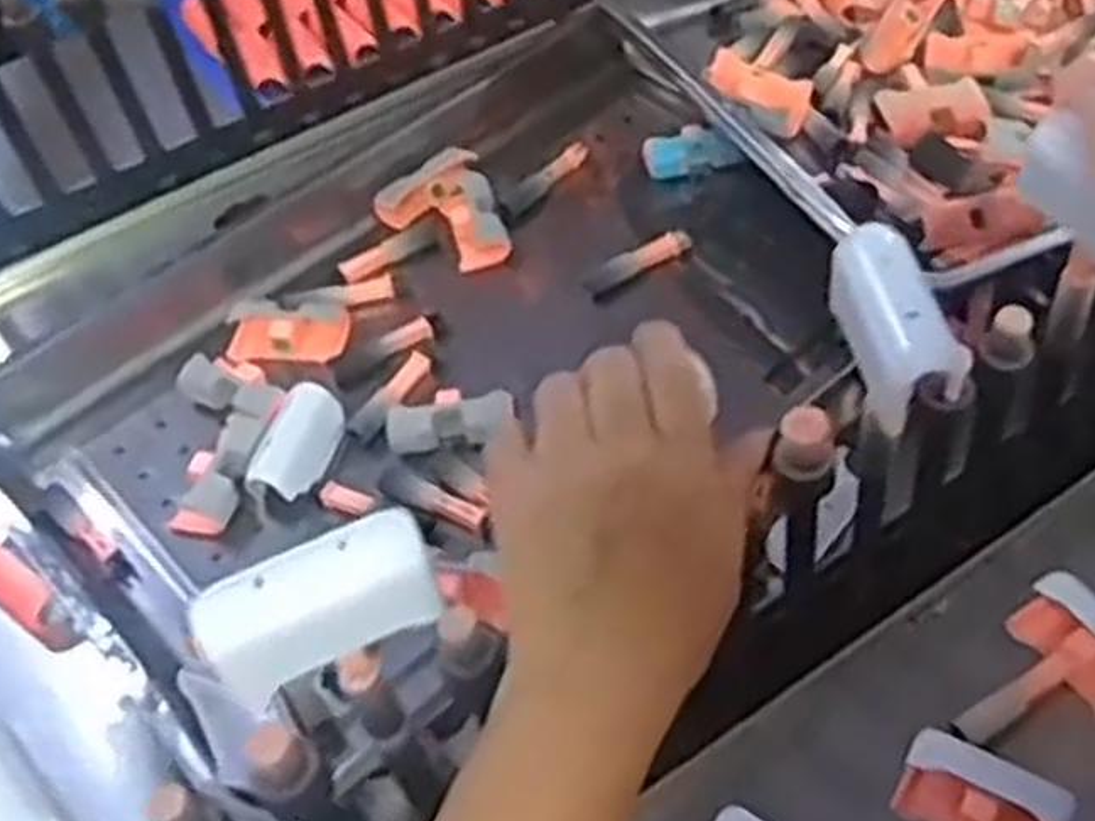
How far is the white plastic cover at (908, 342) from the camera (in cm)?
47.6
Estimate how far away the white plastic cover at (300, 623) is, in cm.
41.6
